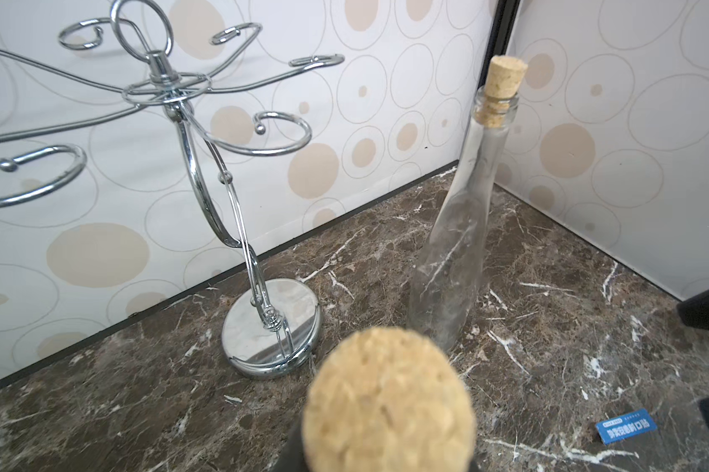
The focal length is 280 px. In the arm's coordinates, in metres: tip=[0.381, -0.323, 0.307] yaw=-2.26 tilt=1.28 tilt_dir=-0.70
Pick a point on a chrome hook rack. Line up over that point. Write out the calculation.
Chrome hook rack: pixel (268, 337)
Spot straight below the gripper: below the image
Gap right in the image: about -0.143 m
Gap up in the image: about 0.164 m
Image right, in the arm's axes = (cos(yaw), sin(yaw)) = (cos(-2.26), sin(-2.26)) = (-0.636, -0.772)
Image up, in the arm's axes = (-sin(yaw), cos(yaw)) = (0.772, -0.636)
Move = gap right * image right + gap up * image up = -0.143 * (-0.636, -0.772) + 0.164 * (0.772, -0.636) = (0.218, 0.006) m
New position = tip + move = (0.381, -0.323) + (0.218, 0.006) = (0.599, -0.317) m
Distance to move = sqrt(0.218^2 + 0.006^2) = 0.218 m
Lined up to begin with (within 0.02 m)? 0.218 >= 0.02, so no
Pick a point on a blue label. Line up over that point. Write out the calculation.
Blue label: pixel (635, 423)
Spot straight below the gripper: below the image
Gap right in the image: about 0.322 m
Gap up in the image: about 0.068 m
Image right, in the arm's axes = (cos(yaw), sin(yaw)) = (cos(-2.26), sin(-2.26)) = (-0.636, -0.772)
Image up, in the arm's axes = (-sin(yaw), cos(yaw)) = (0.772, -0.636)
Move = gap right * image right + gap up * image up = 0.322 * (-0.636, -0.772) + 0.068 * (0.772, -0.636) = (-0.152, -0.292) m
New position = tip + move = (0.381, -0.323) + (-0.152, -0.292) = (0.229, -0.615) m
Distance to move = sqrt((-0.152)^2 + (-0.292)^2) = 0.329 m
Lined up to begin with (within 0.02 m)? 0.329 >= 0.02, so no
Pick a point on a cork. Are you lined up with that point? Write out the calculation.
Cork: pixel (506, 67)
Spot straight below the gripper: below the image
Gap right in the image: about 0.080 m
Gap up in the image: about 0.154 m
Image right, in the arm's axes = (cos(yaw), sin(yaw)) = (cos(-2.26), sin(-2.26)) = (-0.636, -0.772)
Image up, in the arm's axes = (-sin(yaw), cos(yaw)) = (0.772, -0.636)
Move = gap right * image right + gap up * image up = 0.080 * (-0.636, -0.772) + 0.154 * (0.772, -0.636) = (0.068, -0.160) m
New position = tip + move = (0.381, -0.323) + (0.068, -0.160) = (0.449, -0.483) m
Distance to move = sqrt(0.068^2 + (-0.160)^2) = 0.174 m
Lined up (within 0.02 m)? 0.174 >= 0.02, so no
